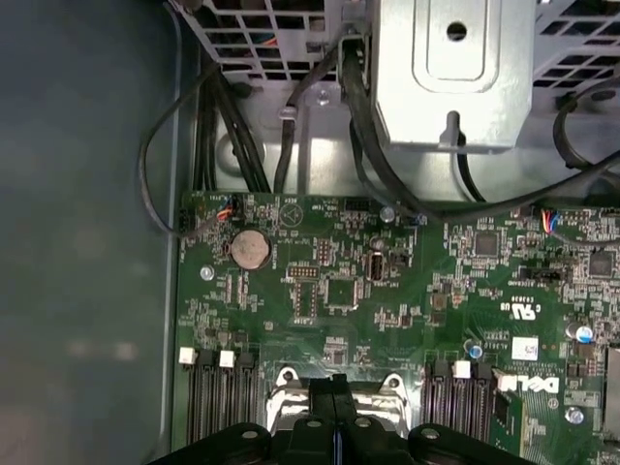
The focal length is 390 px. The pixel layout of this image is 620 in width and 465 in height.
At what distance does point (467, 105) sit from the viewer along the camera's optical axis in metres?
0.119

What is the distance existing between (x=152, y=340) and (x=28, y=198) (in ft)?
0.335

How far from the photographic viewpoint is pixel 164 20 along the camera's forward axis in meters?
0.183

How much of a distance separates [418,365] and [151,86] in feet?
0.622

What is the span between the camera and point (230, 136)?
0.708ft

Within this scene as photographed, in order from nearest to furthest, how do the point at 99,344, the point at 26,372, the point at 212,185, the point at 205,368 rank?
the point at 26,372
the point at 99,344
the point at 205,368
the point at 212,185

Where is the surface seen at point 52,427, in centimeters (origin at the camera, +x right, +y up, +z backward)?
(-8.1, -6.1, -12.1)

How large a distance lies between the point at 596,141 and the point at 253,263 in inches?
7.79

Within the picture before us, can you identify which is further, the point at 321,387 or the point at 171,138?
the point at 171,138

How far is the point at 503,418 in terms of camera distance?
7.07 inches

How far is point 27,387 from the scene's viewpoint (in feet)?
0.360

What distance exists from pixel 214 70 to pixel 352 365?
16.8 centimetres

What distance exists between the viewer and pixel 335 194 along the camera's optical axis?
0.709ft

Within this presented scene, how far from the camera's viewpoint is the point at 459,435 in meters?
0.104

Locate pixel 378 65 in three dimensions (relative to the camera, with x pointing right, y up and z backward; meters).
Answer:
(0.022, 0.054, -0.121)

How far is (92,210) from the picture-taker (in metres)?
0.136

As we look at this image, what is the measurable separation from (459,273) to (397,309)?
37mm

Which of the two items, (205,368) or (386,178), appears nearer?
(386,178)

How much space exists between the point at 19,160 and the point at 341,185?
0.490ft

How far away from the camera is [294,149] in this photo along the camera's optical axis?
219mm

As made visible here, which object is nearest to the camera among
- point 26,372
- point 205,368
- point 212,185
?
point 26,372

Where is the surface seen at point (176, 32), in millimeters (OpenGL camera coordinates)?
(-68, 106, -197)

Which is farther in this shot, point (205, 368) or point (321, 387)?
point (205, 368)
